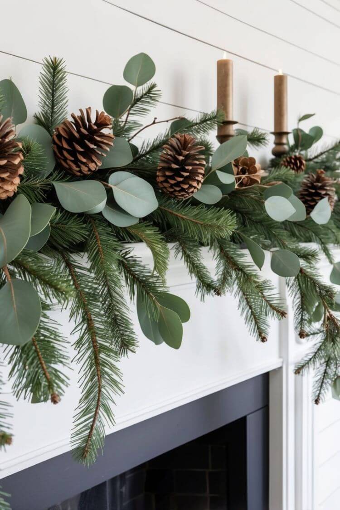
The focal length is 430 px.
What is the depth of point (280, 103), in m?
1.02
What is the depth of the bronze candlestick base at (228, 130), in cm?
86.4
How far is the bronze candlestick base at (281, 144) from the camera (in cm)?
105.1
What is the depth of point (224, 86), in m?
0.87
